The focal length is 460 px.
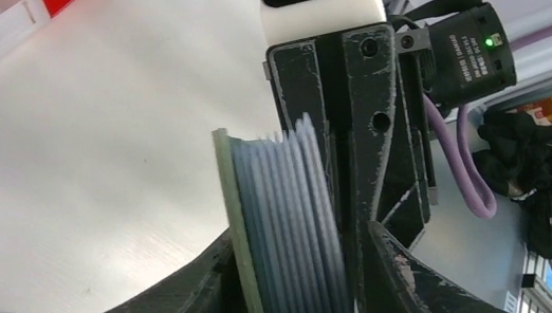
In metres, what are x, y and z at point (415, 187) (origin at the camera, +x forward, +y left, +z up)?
(0.212, -0.066, -0.015)

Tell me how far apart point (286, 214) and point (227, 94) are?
452 millimetres

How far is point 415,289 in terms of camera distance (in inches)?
3.37

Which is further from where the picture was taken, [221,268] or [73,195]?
[73,195]

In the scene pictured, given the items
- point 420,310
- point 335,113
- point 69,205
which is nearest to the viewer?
point 420,310

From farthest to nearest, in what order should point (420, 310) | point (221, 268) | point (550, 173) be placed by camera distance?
point (550, 173) → point (221, 268) → point (420, 310)

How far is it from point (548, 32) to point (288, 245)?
0.302m

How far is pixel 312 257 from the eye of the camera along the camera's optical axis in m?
0.116

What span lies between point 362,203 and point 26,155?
348 mm

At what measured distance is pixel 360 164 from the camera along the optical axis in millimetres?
184

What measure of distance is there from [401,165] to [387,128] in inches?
1.16

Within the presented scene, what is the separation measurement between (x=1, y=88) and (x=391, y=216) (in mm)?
372

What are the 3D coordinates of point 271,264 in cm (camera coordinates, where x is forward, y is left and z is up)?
(11.5, 0.1, -2.7)

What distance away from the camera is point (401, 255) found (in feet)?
0.350

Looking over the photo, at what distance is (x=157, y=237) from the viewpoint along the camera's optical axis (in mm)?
465

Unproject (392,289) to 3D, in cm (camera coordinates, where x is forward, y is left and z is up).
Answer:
(8.7, -2.3, -2.6)

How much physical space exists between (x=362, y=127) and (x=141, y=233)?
32.8 cm

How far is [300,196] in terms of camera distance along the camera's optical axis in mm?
118

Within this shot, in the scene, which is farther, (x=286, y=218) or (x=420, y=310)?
(x=286, y=218)

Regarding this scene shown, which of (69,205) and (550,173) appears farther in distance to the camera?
(550,173)

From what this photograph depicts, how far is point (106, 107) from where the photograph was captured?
0.469 metres

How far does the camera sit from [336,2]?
8.42 inches

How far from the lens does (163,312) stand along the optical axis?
78mm
